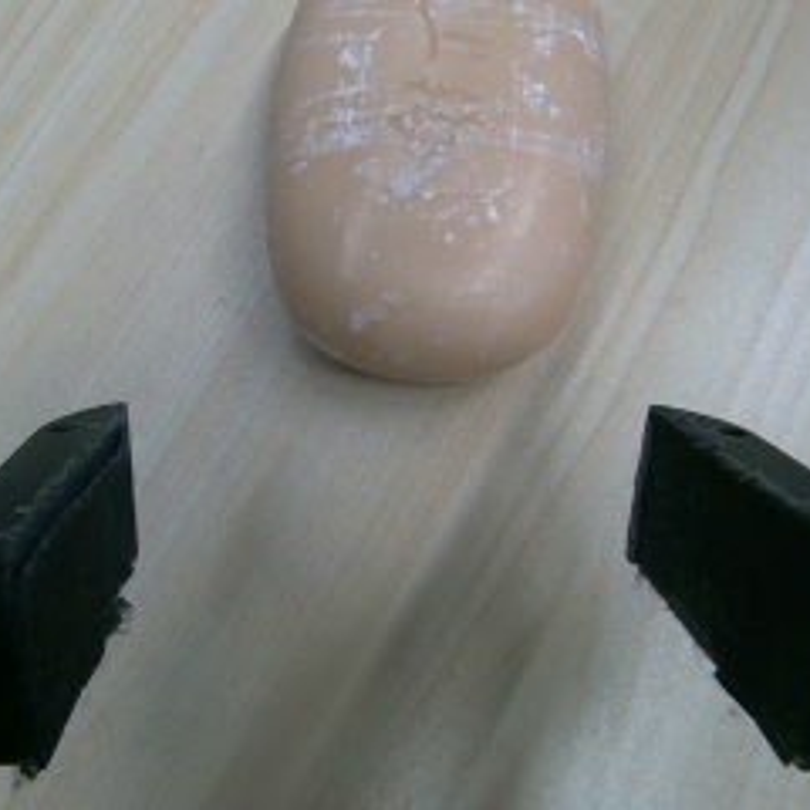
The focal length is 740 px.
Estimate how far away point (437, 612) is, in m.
0.126
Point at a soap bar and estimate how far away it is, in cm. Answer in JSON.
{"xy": [443, 99], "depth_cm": 11.8}
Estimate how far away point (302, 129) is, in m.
0.121
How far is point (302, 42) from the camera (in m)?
0.128
